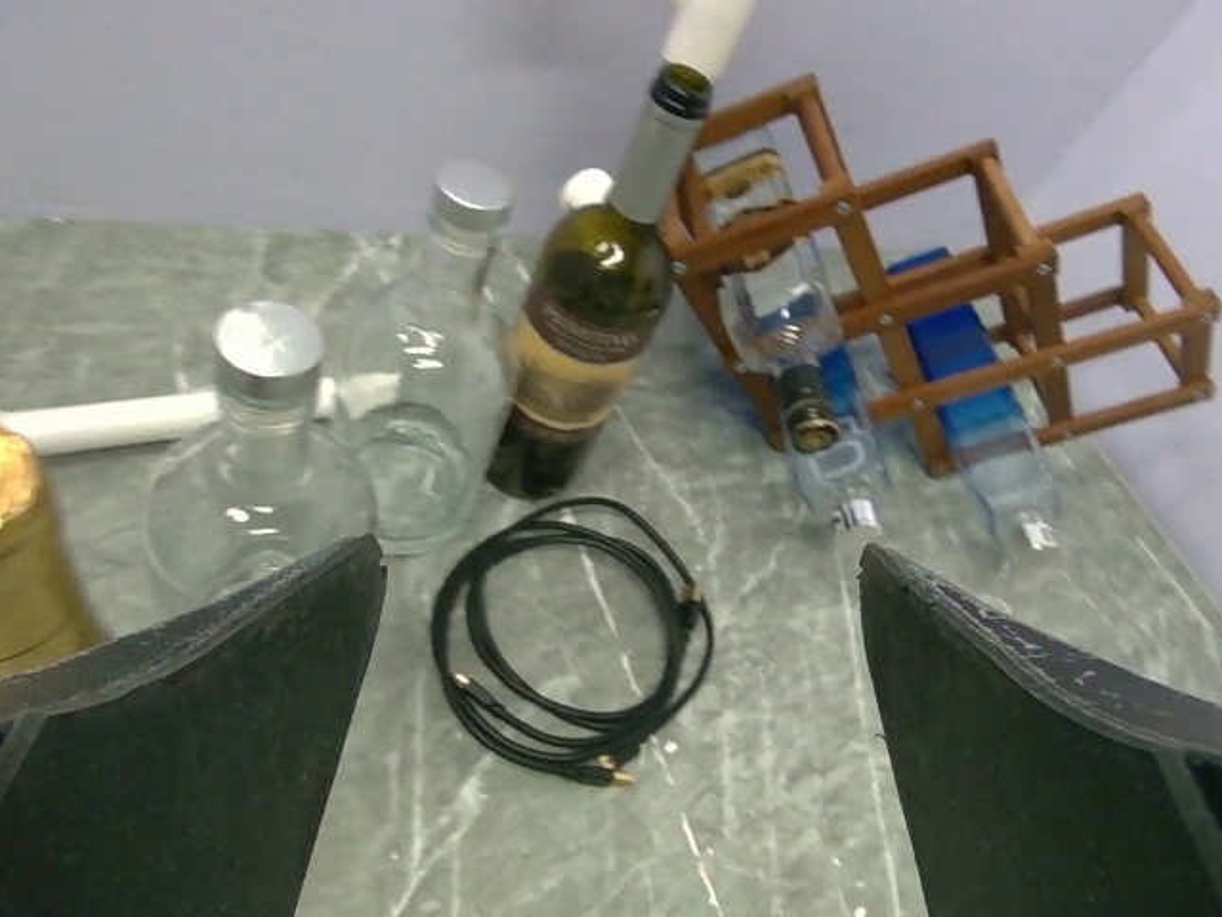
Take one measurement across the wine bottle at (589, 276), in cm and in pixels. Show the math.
Actual size ≈ 7.0 cm
Opposite edges: (542, 253), (662, 311)
Size in the image = √((662 − 542)² + (311 − 253)²) = 133 px
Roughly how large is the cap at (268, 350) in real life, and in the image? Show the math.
Actual size ≈ 3.3 cm
Opposite edges: (268, 302), (268, 400)
Size in the image = 400 − 302 = 98 px
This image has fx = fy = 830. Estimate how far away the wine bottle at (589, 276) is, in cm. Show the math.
Distance from the camera = focal length × actual size / size in the image = 830 × 7.0 / 133 = 43.7 cm
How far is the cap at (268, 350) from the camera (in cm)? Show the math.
Distance from the camera = focal length × actual size / size in the image = 830 × 3.3 / 98 = 27.9 cm
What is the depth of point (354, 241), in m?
0.641
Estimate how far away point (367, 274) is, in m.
0.625
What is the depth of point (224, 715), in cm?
9.4
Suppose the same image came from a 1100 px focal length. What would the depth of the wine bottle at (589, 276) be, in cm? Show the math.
Distance from the camera = focal length × actual size / size in the image = 1100 × 7.0 / 133 = 57.9 cm
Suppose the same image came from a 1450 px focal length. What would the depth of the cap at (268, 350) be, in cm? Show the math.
Distance from the camera = focal length × actual size / size in the image = 1450 × 3.3 / 98 = 48.8 cm
